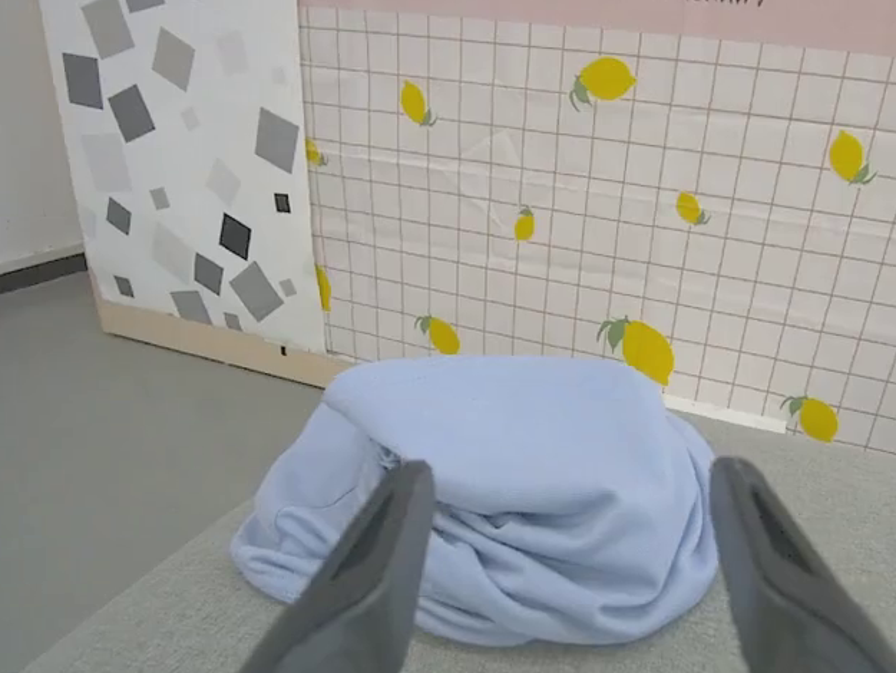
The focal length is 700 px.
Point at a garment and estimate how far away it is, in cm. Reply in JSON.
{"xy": [568, 556], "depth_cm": 29.2}
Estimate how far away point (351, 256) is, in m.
1.171
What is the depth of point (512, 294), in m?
1.097
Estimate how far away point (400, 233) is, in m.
1.122
